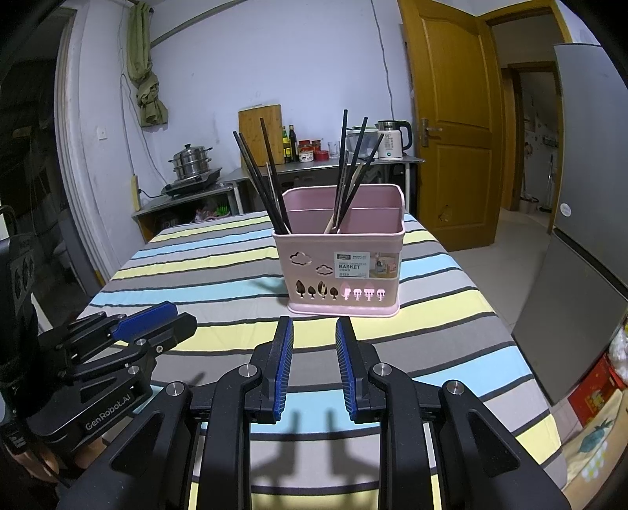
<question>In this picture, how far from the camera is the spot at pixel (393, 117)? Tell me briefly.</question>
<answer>Maybe 4.9 ft.</answer>
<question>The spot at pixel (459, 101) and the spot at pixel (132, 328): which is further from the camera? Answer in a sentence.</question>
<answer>The spot at pixel (459, 101) is the more distant one.</answer>
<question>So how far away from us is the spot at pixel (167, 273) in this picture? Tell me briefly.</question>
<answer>Somewhere near 1.5 ft.</answer>
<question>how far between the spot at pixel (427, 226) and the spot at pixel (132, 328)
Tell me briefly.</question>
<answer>Straight line: 5.7 ft.</answer>
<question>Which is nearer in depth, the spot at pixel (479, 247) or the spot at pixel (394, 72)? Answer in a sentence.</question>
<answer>The spot at pixel (394, 72) is in front.</answer>
